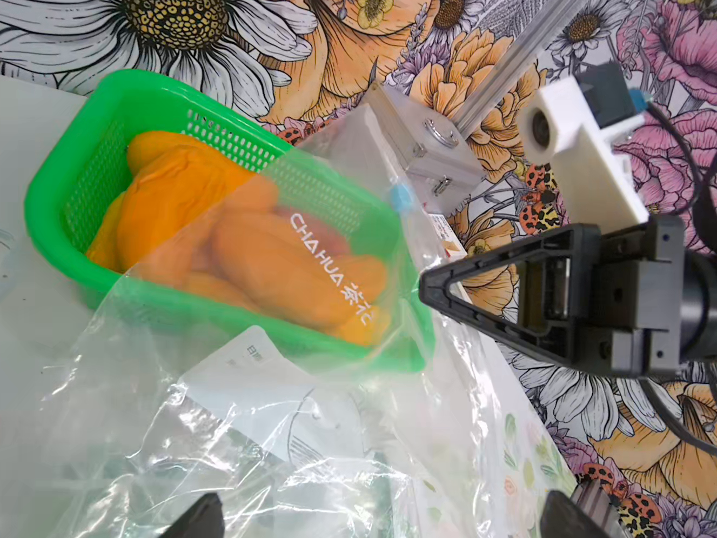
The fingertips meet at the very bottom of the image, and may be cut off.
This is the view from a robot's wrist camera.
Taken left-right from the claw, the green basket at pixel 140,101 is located twenty-five centimetres left.
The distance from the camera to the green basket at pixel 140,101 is thirty-seven centimetres.
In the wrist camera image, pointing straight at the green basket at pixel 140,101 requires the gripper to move up.
